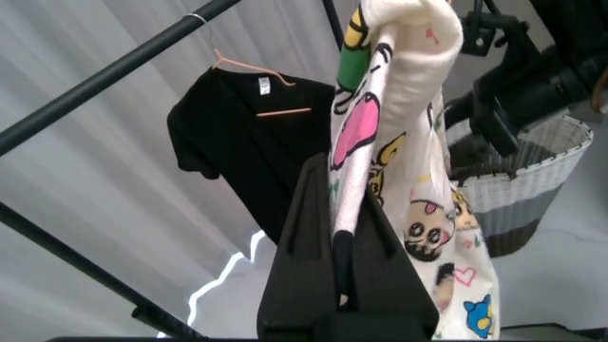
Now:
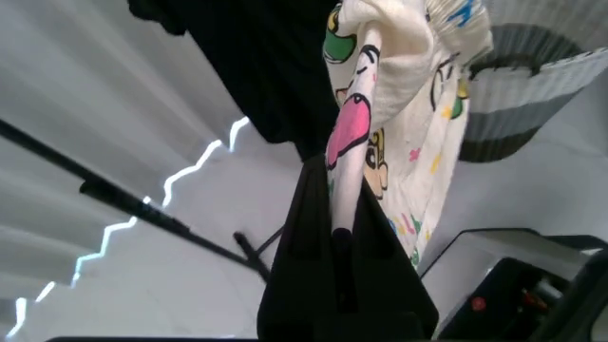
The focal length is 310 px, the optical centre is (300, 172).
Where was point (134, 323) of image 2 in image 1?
out of view
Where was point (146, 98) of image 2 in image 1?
[178, 220]
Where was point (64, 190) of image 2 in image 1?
[95, 313]
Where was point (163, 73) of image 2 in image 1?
[194, 198]
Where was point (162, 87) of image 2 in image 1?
[193, 210]
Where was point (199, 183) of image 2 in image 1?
[222, 298]
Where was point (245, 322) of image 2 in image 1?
out of view
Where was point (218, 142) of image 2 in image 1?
[240, 255]
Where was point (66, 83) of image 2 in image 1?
[115, 213]
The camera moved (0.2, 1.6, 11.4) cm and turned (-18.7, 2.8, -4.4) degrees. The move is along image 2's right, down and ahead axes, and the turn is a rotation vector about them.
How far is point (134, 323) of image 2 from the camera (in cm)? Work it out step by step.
Same point in image 1: out of view, so can't triangulate
Depth by eye ≈ 117.5 cm
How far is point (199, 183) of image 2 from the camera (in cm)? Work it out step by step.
Same point in image 1: (222, 298)
Lens distortion: small
With the camera's turn undone = (222, 298) rotated by (18.7, -2.8, 4.4) degrees = (206, 185)
Parallax in x = 206 - 199 = 7 px, too small to triangulate
Depth by eye ≈ 142.3 cm
